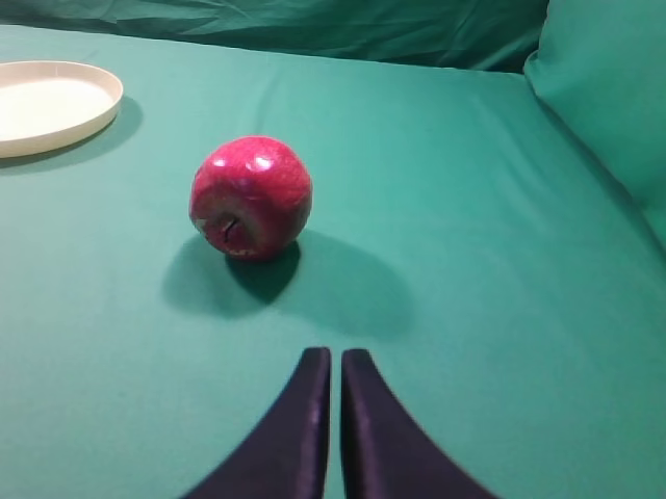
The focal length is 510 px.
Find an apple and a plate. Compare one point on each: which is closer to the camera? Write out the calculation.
Apple: at (251, 198), depth ≈ 29.9 cm
Plate: at (52, 109), depth ≈ 50.1 cm
Depths: 29.9 < 50.1
Closer to the camera: apple
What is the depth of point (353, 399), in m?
0.09
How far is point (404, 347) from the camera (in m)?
0.30
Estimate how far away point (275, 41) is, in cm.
70.7
